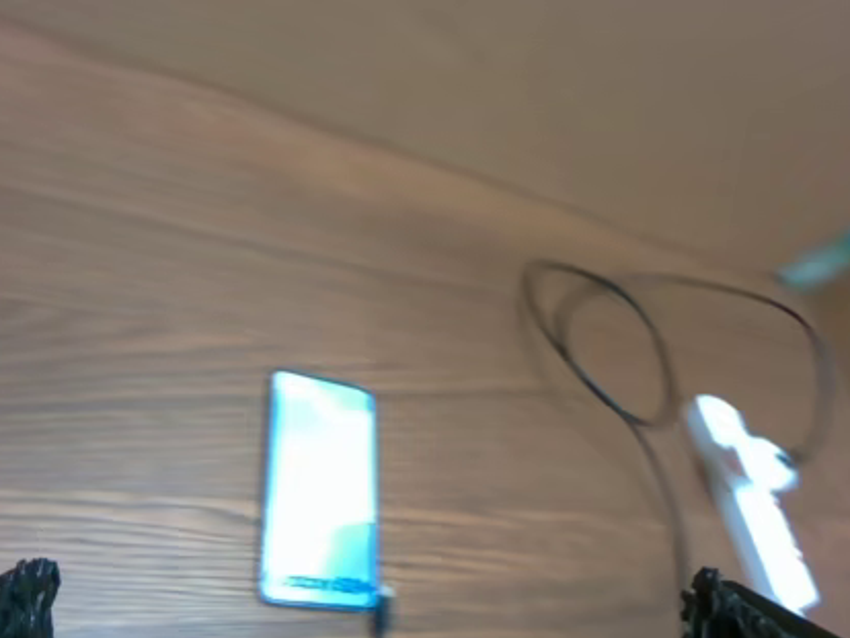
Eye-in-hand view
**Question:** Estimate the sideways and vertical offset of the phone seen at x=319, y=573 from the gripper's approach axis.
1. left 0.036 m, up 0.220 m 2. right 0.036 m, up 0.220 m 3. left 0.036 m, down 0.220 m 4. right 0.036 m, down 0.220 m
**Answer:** 3.

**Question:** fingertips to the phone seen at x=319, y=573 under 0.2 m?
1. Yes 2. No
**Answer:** 2.

